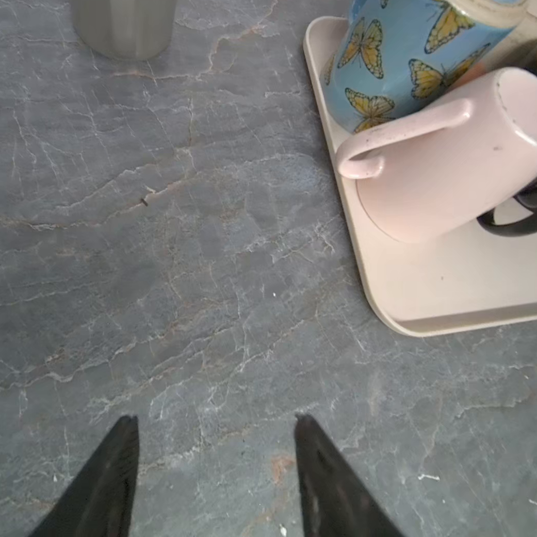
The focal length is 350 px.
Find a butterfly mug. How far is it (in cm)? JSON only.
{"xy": [439, 0], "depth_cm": 19.7}
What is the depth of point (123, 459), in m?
0.08
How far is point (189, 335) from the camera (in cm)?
21.2
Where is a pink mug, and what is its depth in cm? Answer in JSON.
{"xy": [484, 140], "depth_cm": 19.0}
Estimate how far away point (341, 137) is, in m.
0.29
